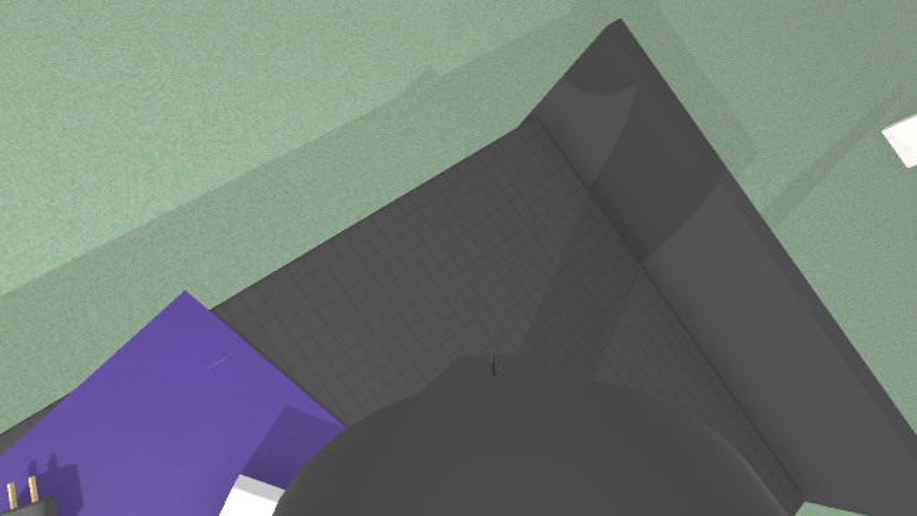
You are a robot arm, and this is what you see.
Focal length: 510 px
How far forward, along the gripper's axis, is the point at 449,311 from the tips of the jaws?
34.6 cm
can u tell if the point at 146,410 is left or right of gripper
left
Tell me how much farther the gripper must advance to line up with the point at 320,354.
28.9 cm
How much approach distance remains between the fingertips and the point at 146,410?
22.7 cm
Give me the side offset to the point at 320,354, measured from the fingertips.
13.7 cm left
